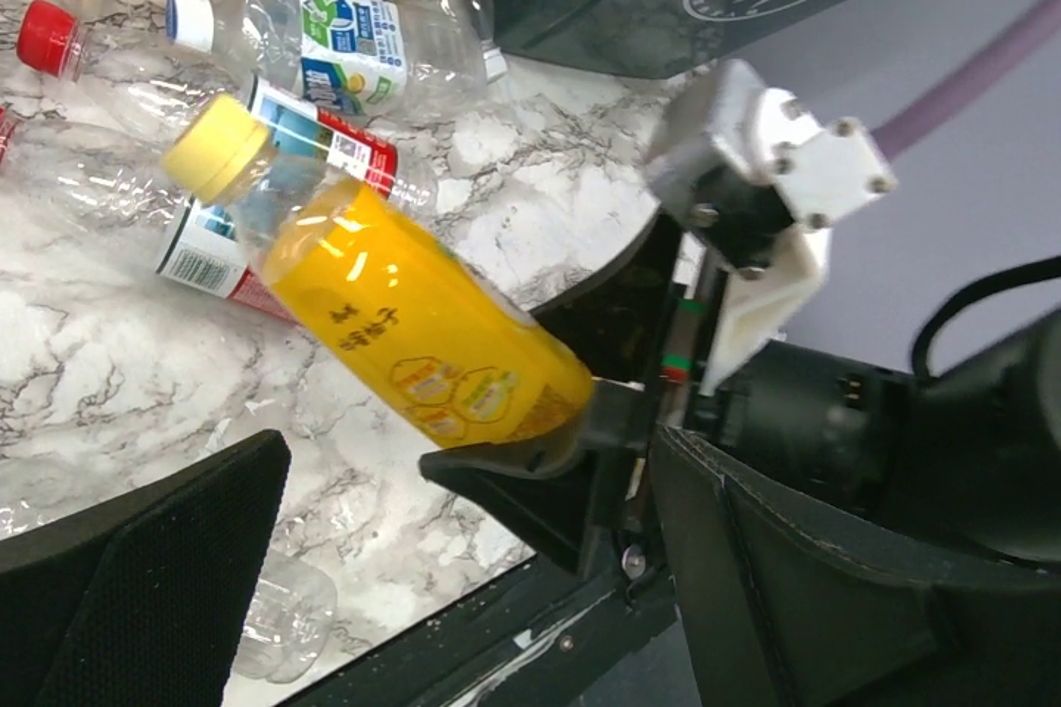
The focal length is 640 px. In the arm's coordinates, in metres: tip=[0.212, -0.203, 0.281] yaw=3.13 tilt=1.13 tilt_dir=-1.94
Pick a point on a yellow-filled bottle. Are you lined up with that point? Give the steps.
Yellow-filled bottle: pixel (438, 342)
Where the gripper would land, going straight down: (196, 444)
Error right in the image ~ 0.029 m
Error up in the image ~ 0.034 m
Image right, in the arm's axes = (cos(yaw), sin(yaw)) = (cos(3.13), sin(3.13)) = (-1.000, 0.012)
Image up, in the arm's axes = (-sin(yaw), cos(yaw)) = (-0.012, -1.000)
Move = error right * image right + error up * image up = 0.029 * (-1.000, 0.012) + 0.034 * (-0.012, -1.000) = (-0.029, -0.034) m
Target = tip + move = (0.212, -0.203) + (-0.029, -0.034) = (0.183, -0.237) m
Length of the move = sqrt((-0.029)**2 + (-0.034)**2) = 0.045 m
Lined up (within 0.02 m)? 0.045 >= 0.02, so no
